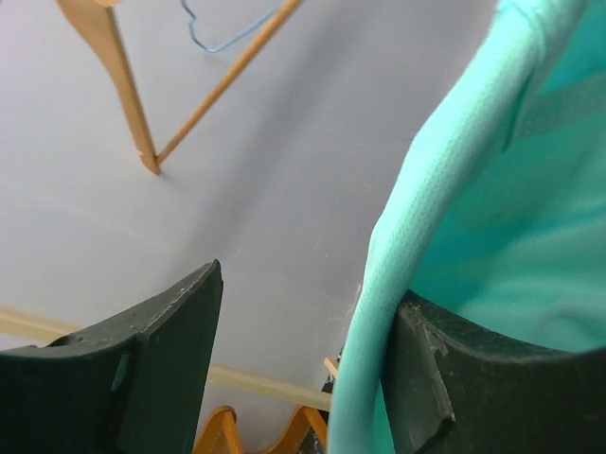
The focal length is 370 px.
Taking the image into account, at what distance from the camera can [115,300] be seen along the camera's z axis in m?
0.522

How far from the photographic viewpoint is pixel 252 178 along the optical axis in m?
0.566

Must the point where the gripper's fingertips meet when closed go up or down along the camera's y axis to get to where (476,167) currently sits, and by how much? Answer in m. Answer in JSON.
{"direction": "up", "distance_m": 0.037}

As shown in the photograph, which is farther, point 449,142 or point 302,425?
point 302,425

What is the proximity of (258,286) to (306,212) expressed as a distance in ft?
0.462

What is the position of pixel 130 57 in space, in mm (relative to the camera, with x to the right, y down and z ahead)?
(-219, -228, 486)

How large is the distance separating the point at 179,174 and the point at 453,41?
0.526 m

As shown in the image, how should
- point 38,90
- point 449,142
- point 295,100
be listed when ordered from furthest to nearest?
1. point 295,100
2. point 38,90
3. point 449,142

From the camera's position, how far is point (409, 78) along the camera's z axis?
632 millimetres

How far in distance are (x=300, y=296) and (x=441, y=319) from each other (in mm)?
540

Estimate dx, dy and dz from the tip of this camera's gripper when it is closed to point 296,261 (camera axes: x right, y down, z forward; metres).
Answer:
(0.003, 0.033, 0.462)

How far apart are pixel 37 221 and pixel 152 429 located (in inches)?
19.66

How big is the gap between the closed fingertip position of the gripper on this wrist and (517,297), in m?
0.102

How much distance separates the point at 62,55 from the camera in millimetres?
461

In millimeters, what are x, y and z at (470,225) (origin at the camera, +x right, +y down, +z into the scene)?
(74, -2, 156)

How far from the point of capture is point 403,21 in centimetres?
61.4

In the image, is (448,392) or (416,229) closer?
(448,392)

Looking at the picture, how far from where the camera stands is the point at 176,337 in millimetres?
97

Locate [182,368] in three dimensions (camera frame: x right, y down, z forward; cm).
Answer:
(-3.2, 3.8, 10.2)

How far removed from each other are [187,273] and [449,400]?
0.521 meters

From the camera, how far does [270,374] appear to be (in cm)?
62.4

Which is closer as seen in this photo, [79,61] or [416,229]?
[416,229]

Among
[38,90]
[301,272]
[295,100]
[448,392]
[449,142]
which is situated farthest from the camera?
[301,272]

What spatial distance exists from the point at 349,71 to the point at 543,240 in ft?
1.669

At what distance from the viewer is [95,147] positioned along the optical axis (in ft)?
1.597

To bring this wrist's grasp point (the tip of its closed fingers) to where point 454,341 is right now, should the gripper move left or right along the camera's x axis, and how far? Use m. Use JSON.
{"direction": "right", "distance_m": 0.034}

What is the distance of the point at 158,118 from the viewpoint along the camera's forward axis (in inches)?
20.00
